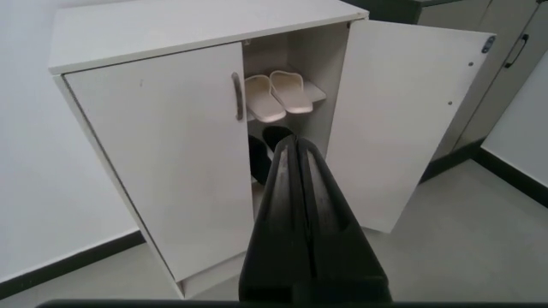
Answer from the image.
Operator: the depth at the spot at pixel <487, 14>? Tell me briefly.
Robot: 70.1 cm, roughly.
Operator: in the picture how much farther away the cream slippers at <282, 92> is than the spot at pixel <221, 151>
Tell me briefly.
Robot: I'd say 12.2 cm.
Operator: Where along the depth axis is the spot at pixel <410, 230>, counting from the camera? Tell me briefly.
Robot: The camera is 109.2 cm from the spot at pixel <410, 230>.
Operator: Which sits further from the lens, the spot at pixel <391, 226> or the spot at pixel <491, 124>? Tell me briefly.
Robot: That's the spot at pixel <491, 124>.
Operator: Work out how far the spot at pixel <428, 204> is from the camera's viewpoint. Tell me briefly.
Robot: Looks like 117.6 cm.
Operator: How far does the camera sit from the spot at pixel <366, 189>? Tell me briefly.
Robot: Maybe 80.1 cm.
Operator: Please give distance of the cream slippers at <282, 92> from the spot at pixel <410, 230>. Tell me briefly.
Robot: Roughly 79.9 cm.
